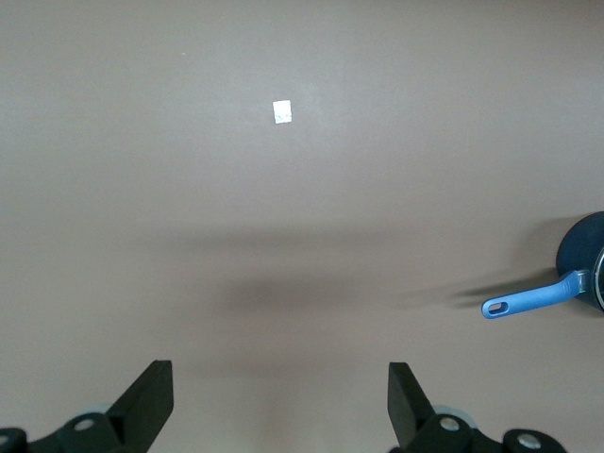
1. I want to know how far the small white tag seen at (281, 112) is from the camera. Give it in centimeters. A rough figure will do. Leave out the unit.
53
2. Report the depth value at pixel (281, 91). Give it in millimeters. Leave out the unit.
523
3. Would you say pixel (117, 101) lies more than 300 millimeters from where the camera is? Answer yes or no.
yes
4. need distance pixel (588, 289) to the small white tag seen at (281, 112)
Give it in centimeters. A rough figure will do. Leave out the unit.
52
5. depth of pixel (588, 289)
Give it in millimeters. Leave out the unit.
539
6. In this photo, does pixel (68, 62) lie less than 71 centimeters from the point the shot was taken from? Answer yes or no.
yes
